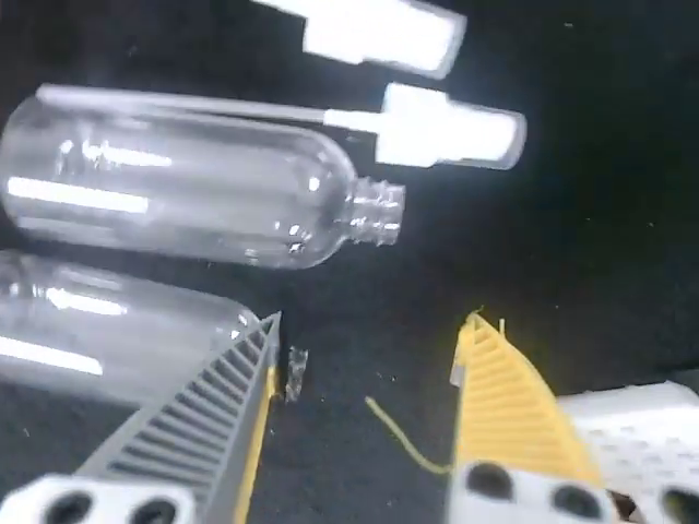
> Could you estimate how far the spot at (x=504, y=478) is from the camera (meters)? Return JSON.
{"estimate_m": 0.077}
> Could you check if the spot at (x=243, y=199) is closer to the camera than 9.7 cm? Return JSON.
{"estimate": false}
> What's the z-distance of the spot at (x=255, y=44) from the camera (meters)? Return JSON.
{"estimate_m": 0.164}
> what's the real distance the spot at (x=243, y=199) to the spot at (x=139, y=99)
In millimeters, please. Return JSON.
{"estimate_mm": 54}
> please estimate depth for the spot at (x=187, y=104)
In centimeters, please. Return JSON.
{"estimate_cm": 17.1}
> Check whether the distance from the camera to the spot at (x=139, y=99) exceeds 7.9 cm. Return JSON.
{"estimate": true}
